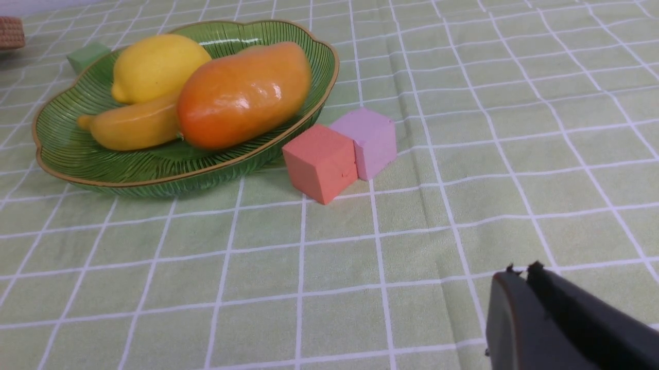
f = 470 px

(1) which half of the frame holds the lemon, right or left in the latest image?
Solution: left
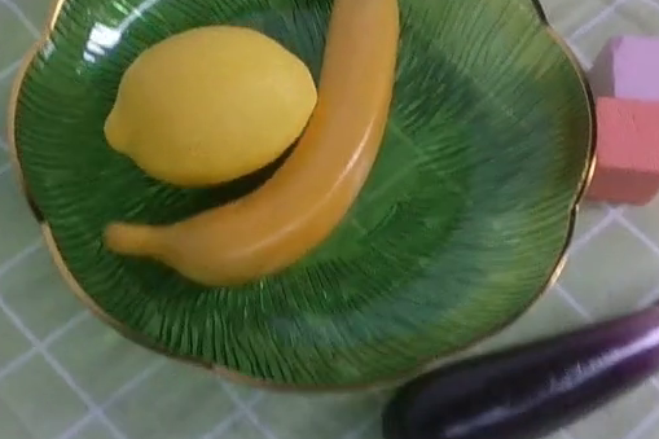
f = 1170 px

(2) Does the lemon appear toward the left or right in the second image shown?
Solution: left
